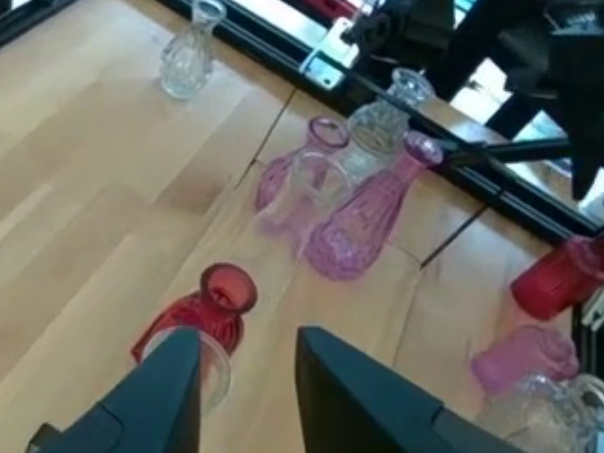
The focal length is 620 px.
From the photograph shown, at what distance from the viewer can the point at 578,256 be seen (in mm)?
716

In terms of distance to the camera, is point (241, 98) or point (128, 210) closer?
point (128, 210)

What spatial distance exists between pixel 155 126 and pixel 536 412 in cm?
45.3

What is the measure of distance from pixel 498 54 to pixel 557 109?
613 mm

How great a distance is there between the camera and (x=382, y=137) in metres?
0.72

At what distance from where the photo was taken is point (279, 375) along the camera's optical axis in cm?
53.2

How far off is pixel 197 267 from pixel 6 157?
21.0cm

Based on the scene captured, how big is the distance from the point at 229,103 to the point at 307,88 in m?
0.13

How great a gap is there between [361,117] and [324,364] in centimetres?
66.9

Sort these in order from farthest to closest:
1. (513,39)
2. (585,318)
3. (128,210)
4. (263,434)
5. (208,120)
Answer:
1. (513,39)
2. (585,318)
3. (208,120)
4. (128,210)
5. (263,434)

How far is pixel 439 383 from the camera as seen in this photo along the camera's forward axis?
0.62 meters

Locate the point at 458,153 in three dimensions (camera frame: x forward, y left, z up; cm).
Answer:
(83.8, -19.3, 9.3)

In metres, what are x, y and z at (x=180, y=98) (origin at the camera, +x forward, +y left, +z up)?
(0.714, 0.144, 0.151)

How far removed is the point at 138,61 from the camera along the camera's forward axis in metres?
0.72

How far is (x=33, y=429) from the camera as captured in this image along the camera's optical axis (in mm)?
413

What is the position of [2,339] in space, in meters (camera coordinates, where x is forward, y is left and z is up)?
(0.441, 0.230, -0.088)

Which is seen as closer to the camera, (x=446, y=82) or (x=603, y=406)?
(x=603, y=406)

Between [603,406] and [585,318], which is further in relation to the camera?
[585,318]

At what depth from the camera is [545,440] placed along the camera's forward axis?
0.52 m

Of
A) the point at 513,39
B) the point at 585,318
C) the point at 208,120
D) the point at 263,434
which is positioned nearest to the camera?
the point at 263,434

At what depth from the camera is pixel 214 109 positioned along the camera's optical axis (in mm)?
728

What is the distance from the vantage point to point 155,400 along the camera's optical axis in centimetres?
7.2

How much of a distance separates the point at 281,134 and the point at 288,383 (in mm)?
332
